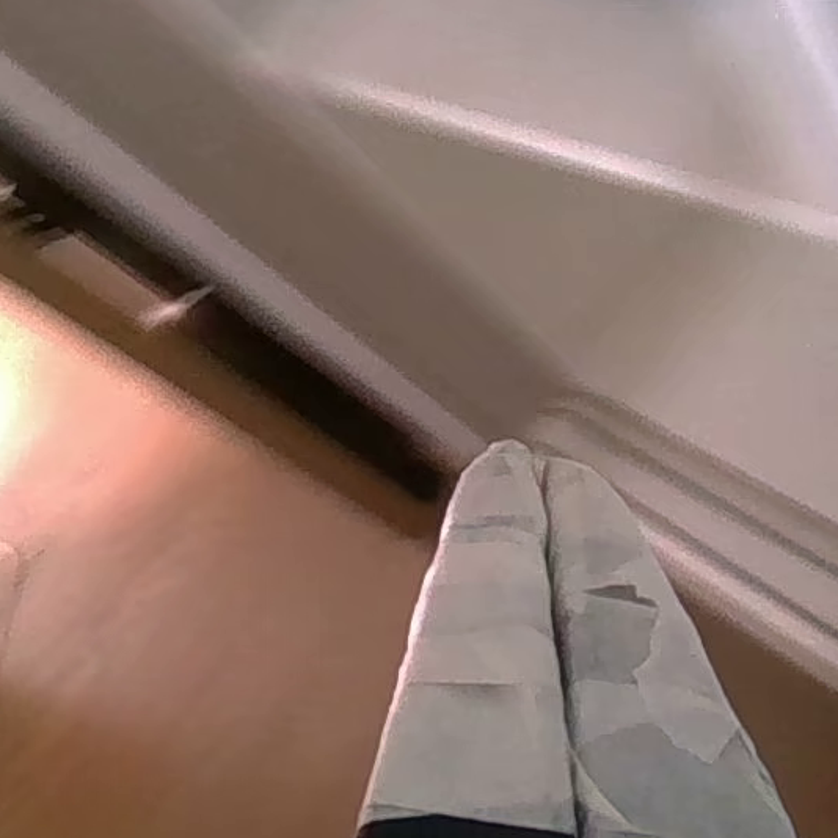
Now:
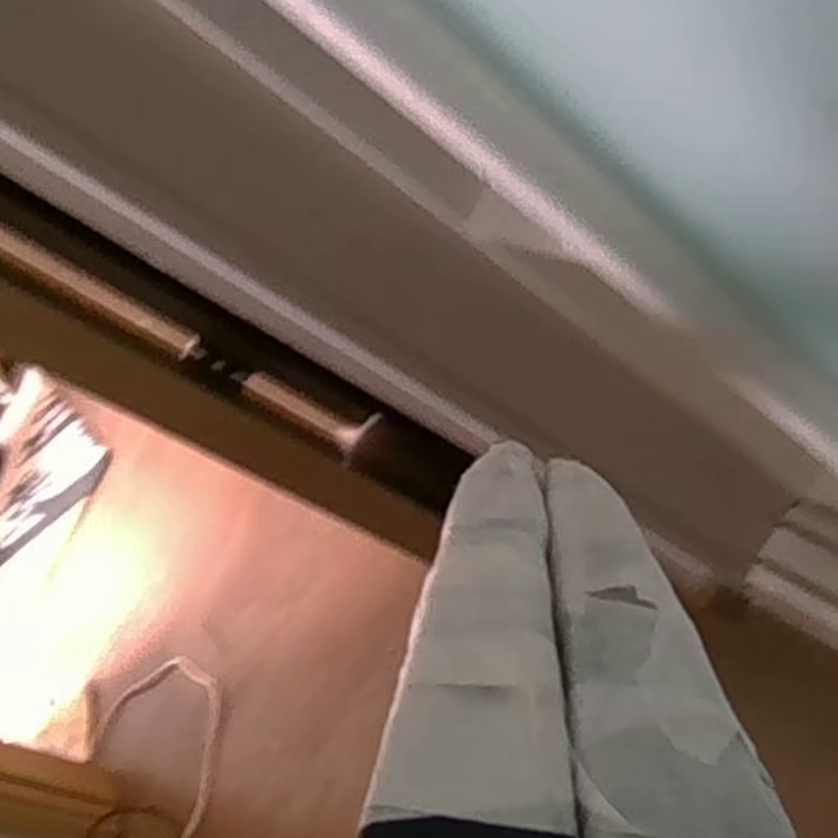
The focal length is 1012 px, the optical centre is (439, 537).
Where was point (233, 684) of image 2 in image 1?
[29, 555]
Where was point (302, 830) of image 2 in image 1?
[84, 700]
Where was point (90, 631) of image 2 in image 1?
out of view
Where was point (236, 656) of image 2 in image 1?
[36, 526]
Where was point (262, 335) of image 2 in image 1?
[59, 155]
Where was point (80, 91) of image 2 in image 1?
out of view
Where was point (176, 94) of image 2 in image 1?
out of view
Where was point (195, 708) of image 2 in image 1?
out of view
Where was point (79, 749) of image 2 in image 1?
out of view
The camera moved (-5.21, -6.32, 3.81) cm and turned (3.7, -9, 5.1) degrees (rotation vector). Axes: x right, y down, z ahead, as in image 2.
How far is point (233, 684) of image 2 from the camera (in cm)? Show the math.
Same point in image 1: (29, 555)
Lens distortion: small
With the camera's turn undone = (29, 555) rotated by (-3.7, 9, -5.1) degrees = (209, 646)
Parallax in y = 646 - 684 = -38 px
Pixels from centre = 646 - 537 = 109 px
Depth = (focal length * move down - pixels from centre * move ahead) / parallax = (1012 * (-6.32) - 109 * 3.81) / (-38) = (-6395.84 - 415.29) / (-38) = -6811.13 / (-38) = 179.2 cm
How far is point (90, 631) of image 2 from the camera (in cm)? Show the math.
Same point in image 1: out of view, so can't triangulate
Depth by eye: about 240.0 cm
